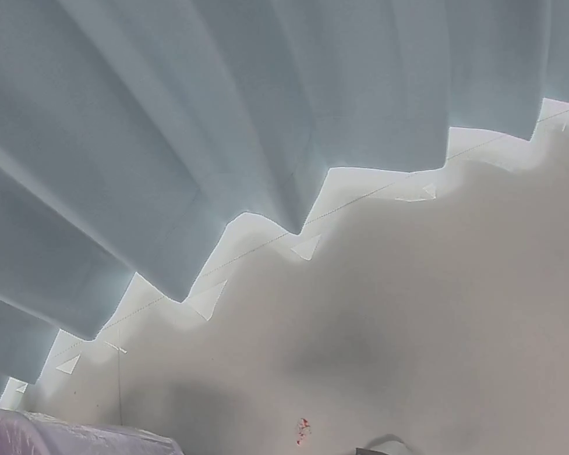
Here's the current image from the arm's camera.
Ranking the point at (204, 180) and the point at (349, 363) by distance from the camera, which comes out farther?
point at (204, 180)

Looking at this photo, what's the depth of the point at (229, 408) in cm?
33

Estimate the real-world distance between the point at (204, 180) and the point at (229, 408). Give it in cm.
31

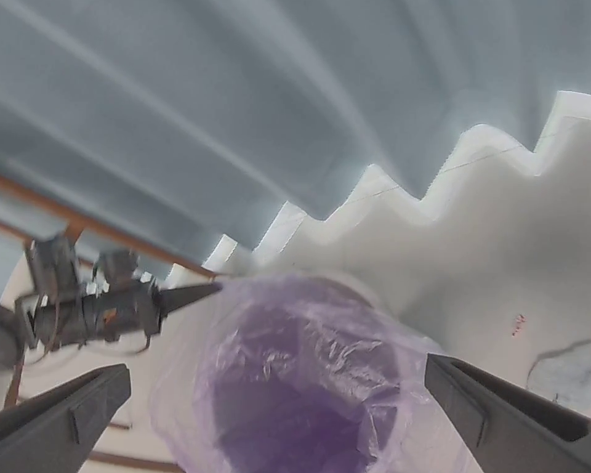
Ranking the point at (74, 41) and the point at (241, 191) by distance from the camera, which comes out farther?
point at (241, 191)

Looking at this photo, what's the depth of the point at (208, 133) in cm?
44

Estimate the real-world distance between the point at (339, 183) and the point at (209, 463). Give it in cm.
49

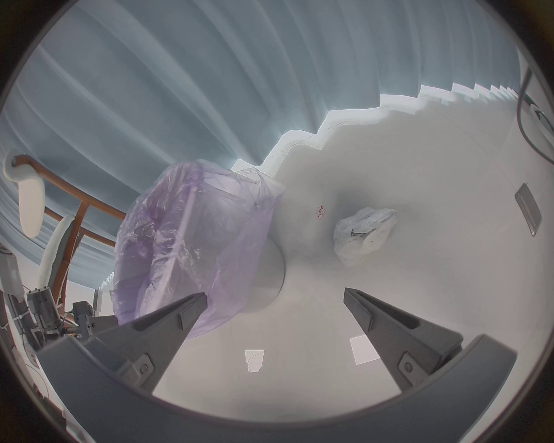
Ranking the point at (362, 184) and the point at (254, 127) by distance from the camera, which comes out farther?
point at (254, 127)

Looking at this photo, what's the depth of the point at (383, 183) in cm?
28

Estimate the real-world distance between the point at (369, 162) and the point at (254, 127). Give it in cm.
33

